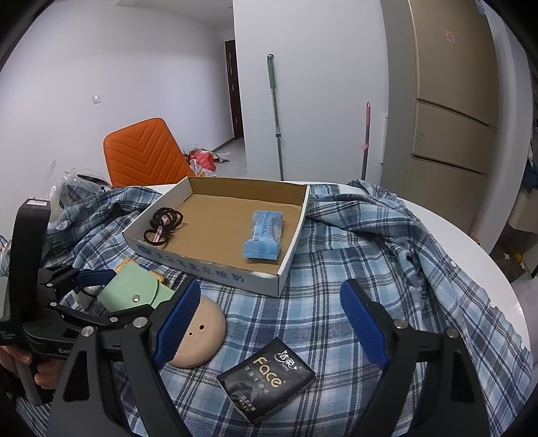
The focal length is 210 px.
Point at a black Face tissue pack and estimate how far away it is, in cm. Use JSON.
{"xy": [264, 381], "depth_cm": 12.1}
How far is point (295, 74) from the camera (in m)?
1.009
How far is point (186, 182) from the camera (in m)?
0.379
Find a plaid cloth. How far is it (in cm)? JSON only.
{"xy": [369, 238], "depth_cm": 27.4}
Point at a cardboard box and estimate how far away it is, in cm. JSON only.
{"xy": [217, 208], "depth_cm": 35.2}
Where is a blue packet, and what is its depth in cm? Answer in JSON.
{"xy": [264, 244], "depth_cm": 24.2}
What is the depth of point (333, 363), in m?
0.144
